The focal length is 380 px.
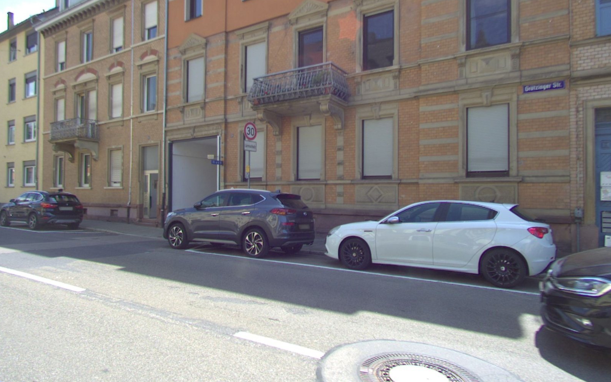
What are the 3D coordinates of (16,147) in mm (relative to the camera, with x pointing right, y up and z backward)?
(-18954, 2762, -23874)

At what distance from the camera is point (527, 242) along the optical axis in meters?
6.33

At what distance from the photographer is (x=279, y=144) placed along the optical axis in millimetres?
13427

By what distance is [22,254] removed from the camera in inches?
324

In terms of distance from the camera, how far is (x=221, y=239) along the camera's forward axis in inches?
375

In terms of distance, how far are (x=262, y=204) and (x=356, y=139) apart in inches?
169

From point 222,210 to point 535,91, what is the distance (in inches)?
319

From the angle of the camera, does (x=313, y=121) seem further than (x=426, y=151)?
Yes

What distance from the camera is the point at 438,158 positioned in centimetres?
1062

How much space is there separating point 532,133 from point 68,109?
72.5 feet

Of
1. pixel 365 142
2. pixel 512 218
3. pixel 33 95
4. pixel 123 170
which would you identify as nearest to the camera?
pixel 512 218

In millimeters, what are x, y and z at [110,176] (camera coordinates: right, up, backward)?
(-9815, 720, -18650)

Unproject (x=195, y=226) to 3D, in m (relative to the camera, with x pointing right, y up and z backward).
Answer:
(-2.88, -0.90, -9.88)

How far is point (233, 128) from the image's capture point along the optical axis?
47.5 feet

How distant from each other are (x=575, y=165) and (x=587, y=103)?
1.39 metres

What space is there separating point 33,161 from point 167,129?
1300cm

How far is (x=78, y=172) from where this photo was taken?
788 inches

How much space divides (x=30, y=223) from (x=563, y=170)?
60.0 ft

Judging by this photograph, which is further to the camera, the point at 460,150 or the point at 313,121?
the point at 313,121

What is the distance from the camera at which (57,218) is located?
14.9m

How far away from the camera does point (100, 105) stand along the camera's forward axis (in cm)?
1902

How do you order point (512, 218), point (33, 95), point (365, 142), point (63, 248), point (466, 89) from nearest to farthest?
point (512, 218) < point (63, 248) < point (466, 89) < point (365, 142) < point (33, 95)

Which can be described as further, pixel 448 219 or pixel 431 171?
pixel 431 171
